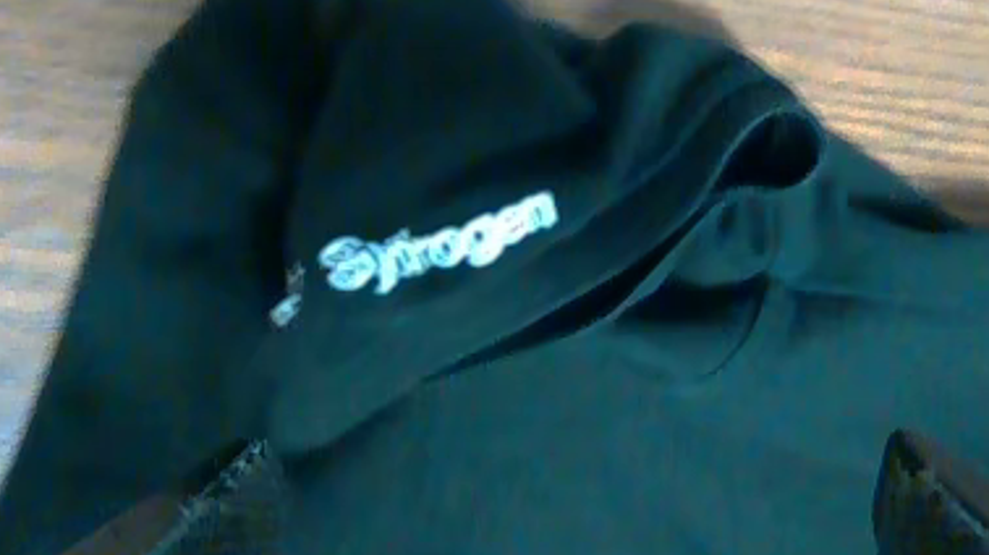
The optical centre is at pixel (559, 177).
**Give the coordinates of the white logo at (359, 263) relative to where the fingertips meet when the gripper is closed, in centimetres, camera axes x right, y up, z backward.**
-3.6, 1.8, -6.1

